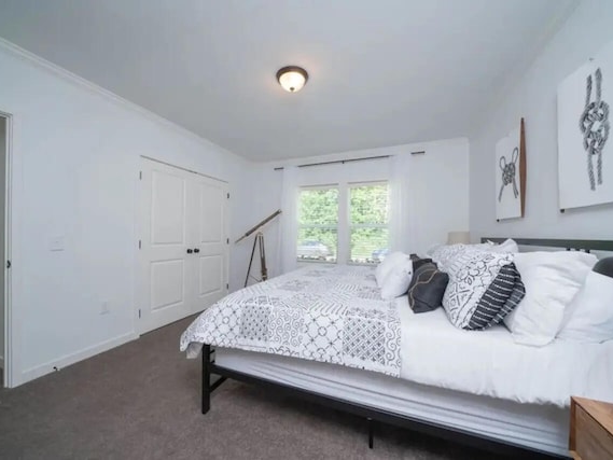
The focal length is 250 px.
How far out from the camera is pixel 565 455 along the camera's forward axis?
3.46 feet

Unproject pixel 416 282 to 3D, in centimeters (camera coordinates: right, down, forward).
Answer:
(67, 33, 157)

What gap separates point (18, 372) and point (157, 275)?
1308 millimetres

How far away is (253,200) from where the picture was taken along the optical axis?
4650 mm

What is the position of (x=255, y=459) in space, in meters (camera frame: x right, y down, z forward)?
(-0.26, 1.16, 1.25)

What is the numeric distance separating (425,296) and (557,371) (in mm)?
553

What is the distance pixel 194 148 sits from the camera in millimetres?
3358

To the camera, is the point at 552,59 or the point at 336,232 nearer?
the point at 552,59

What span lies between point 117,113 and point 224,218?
1.94 metres

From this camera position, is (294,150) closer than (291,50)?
No

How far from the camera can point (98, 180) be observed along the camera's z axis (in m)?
2.28

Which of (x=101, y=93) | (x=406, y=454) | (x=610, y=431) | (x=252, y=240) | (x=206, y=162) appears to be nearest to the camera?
(x=610, y=431)

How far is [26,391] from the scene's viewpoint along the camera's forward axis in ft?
5.48

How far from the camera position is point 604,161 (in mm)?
1222

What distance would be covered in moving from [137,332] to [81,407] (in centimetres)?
114

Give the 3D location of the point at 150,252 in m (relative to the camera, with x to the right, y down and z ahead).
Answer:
(-1.82, 0.26, 2.81)

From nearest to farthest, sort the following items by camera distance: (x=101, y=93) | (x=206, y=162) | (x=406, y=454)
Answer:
1. (x=406, y=454)
2. (x=101, y=93)
3. (x=206, y=162)

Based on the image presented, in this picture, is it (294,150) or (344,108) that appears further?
(294,150)

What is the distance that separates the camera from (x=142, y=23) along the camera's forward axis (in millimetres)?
1546

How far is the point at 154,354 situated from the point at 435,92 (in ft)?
11.8

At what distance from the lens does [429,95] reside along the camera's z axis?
2429mm

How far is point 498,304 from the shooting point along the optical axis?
1.18 m

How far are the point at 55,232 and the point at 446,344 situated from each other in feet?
9.44
